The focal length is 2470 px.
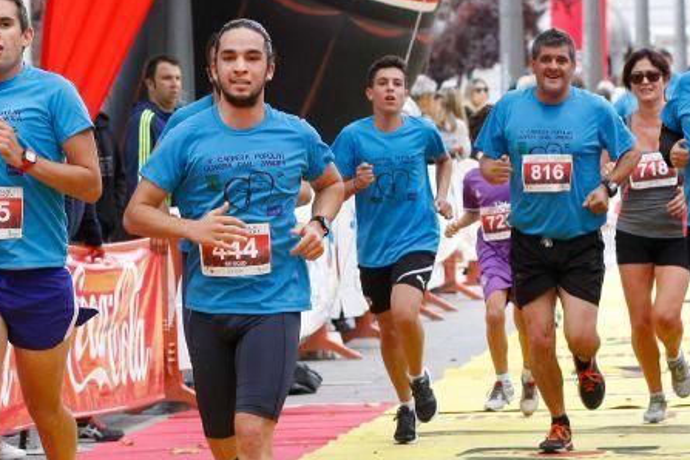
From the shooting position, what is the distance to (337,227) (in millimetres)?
18296

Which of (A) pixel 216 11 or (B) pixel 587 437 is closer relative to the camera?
(B) pixel 587 437

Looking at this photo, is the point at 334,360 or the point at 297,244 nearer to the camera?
the point at 297,244

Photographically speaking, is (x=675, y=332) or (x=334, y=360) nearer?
(x=675, y=332)

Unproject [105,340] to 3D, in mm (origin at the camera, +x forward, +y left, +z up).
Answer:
(13721, 1334, -616)

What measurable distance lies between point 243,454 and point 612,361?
9.37 meters

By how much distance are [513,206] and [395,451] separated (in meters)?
1.37

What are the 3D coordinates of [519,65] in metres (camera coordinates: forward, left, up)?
(27.12, -1.91, 1.80)

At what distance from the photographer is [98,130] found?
1370 cm

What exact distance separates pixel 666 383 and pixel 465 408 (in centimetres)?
175

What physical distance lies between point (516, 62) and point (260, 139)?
19107 millimetres

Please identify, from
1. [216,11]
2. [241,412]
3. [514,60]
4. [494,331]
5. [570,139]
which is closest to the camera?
[241,412]

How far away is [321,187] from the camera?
8.51 m

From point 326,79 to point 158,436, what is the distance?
5.13 metres

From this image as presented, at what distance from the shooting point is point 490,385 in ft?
51.3

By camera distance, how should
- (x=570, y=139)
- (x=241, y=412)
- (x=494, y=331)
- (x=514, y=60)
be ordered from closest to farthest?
(x=241, y=412) → (x=570, y=139) → (x=494, y=331) → (x=514, y=60)

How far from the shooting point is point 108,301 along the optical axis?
45.4 feet

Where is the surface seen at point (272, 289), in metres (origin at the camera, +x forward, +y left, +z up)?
(8.09, 0.24, -0.19)

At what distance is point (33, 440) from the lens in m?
13.1

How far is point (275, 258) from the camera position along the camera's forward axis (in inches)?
319

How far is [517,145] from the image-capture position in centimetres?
1179

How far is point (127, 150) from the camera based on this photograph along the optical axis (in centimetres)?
1437

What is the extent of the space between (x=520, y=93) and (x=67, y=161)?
13.3 feet
